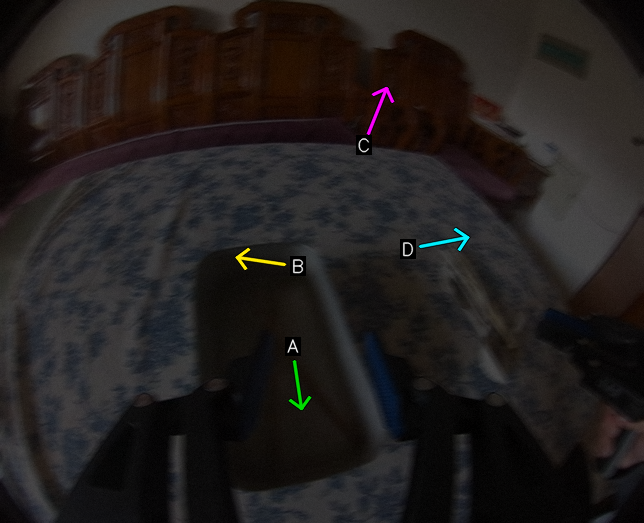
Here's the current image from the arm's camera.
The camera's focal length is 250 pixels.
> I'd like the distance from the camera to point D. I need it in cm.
approx. 41 cm
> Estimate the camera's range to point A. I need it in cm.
approx. 19 cm
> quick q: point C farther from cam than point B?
yes
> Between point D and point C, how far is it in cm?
approx. 109 cm
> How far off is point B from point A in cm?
approx. 16 cm
